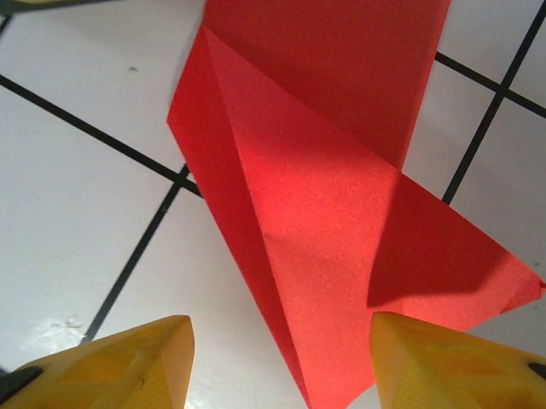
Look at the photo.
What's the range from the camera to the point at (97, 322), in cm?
13.3cm.
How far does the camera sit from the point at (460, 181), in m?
0.139m, roughly.
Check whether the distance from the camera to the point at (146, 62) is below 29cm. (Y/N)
Y
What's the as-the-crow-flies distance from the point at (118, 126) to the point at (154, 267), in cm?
Close to 6.1cm.
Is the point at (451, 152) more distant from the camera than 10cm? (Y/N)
Y
